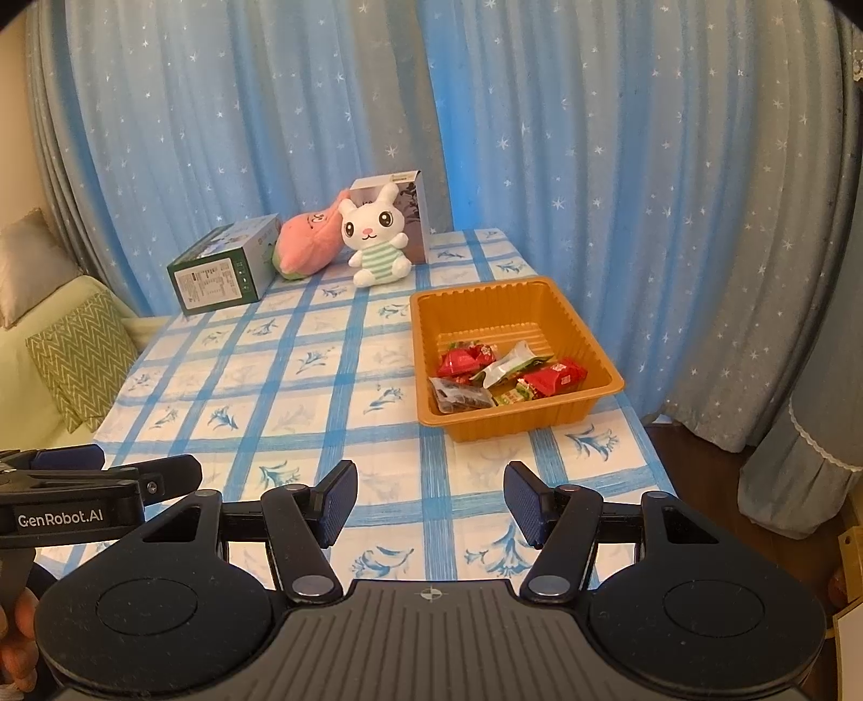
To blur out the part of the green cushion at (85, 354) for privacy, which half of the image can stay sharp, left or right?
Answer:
right
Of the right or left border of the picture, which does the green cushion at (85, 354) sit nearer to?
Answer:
left
